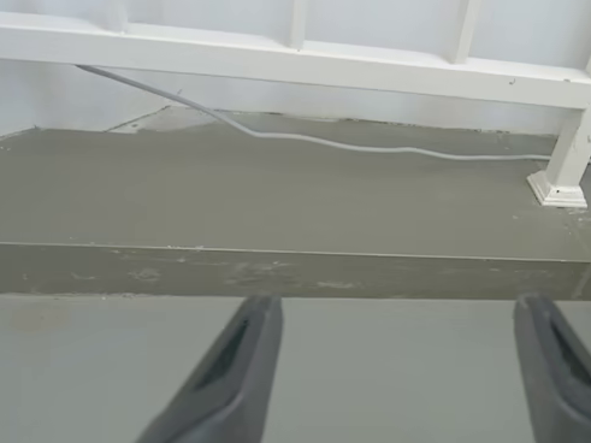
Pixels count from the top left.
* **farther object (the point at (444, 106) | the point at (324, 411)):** The point at (444, 106)
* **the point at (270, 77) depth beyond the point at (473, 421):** 10cm
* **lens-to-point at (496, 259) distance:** 71cm
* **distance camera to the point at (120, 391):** 63cm
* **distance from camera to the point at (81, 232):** 71cm
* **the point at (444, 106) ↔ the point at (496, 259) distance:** 36cm
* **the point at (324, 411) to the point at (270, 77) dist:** 38cm
